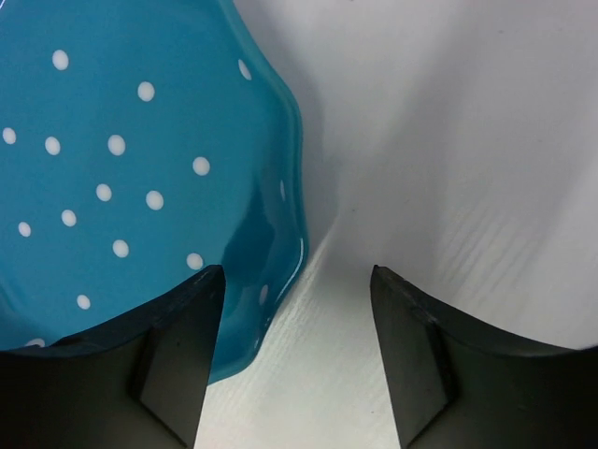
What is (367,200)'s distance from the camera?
0.140m

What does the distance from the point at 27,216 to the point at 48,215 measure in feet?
0.046

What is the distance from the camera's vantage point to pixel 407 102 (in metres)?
0.130

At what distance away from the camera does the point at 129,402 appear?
0.226ft

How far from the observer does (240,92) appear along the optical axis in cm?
13.6

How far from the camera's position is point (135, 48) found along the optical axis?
0.142 metres

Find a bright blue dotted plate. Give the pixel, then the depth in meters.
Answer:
[121,179], 0.156 meters

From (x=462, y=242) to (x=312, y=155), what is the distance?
64mm

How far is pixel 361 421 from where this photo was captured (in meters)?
0.161

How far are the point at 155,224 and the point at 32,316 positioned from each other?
95 mm

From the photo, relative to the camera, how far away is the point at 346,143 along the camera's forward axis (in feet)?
0.451

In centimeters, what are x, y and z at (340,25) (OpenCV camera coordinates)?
(1.6, -7.0, 12.9)

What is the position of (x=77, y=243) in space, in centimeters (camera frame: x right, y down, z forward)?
(-10.1, 1.0, 16.9)

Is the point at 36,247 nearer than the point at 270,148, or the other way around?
the point at 270,148

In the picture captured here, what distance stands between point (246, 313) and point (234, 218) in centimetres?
4.2

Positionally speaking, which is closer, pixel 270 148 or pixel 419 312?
pixel 419 312

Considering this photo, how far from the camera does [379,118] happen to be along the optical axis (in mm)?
133

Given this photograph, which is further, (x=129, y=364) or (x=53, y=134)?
(x=53, y=134)
